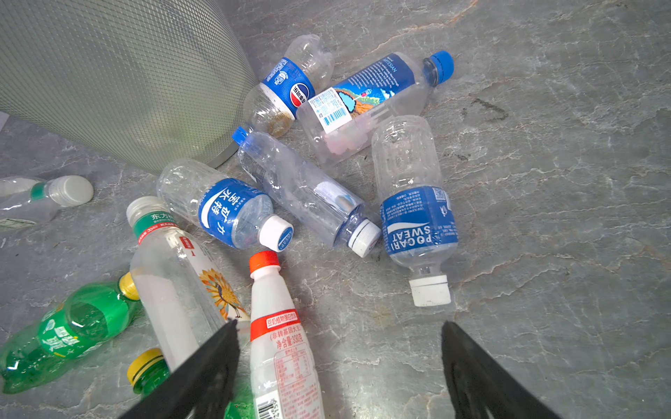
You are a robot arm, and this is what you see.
Question: sideways + vertical offset from gripper axis to the red-capped white bottle located at (285, 381)
[a] 4 centimeters to the left, 12 centimeters down
[b] 4 centimeters to the right, 12 centimeters down
[c] 4 centimeters to the left, 12 centimeters up
[d] 4 centimeters to the right, 12 centimeters up
Answer: a

Question: Determine the left-right offset of the green bottle located at (113, 297) from the fingertips.
[a] 24 centimeters to the left
[b] 24 centimeters to the right
Answer: a

Question: How far does the hand need to go straight ahead to be even with the red-capped white bottle located at (285, 381)?
[a] 5 centimeters
[b] 14 centimeters
[c] 25 centimeters
[d] 8 centimeters
Answer: a

